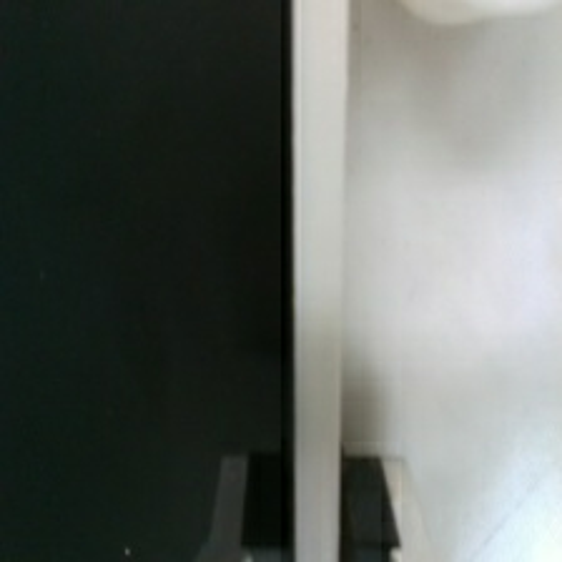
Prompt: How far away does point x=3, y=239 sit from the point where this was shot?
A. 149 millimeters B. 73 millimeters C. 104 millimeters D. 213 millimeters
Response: C. 104 millimeters

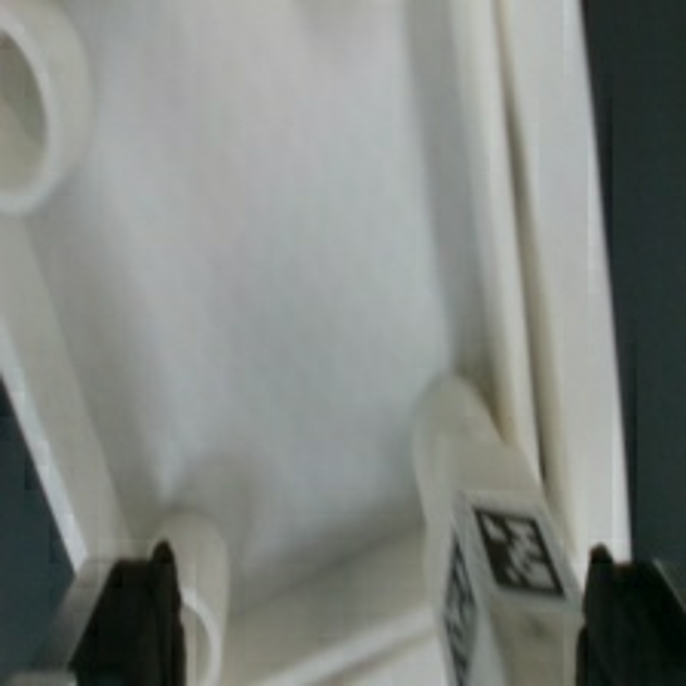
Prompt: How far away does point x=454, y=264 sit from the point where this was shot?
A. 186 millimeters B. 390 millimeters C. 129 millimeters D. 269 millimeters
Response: A. 186 millimeters

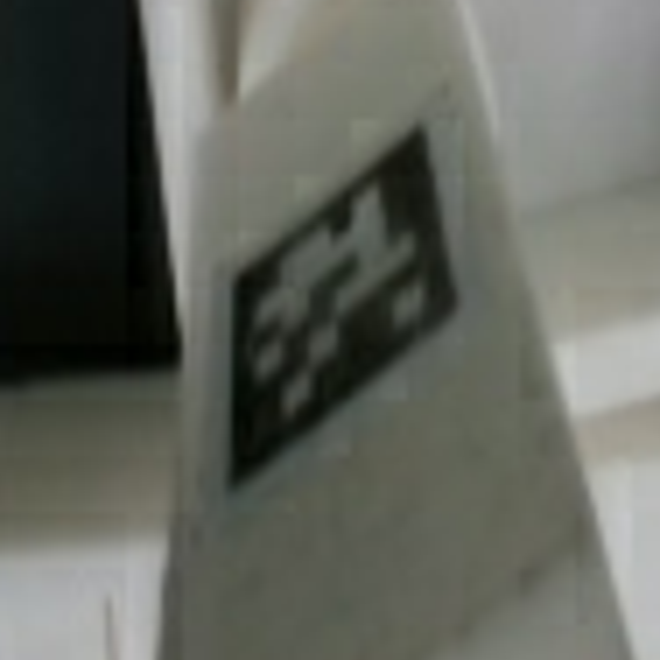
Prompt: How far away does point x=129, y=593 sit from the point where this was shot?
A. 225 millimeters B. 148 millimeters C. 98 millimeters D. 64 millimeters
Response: B. 148 millimeters

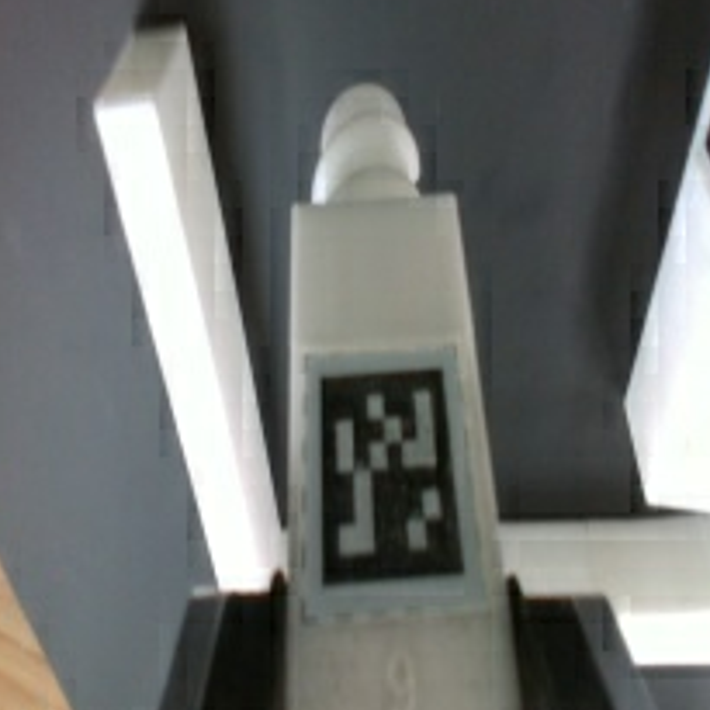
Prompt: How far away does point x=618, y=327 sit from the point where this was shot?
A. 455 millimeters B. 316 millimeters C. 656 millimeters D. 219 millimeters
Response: D. 219 millimeters

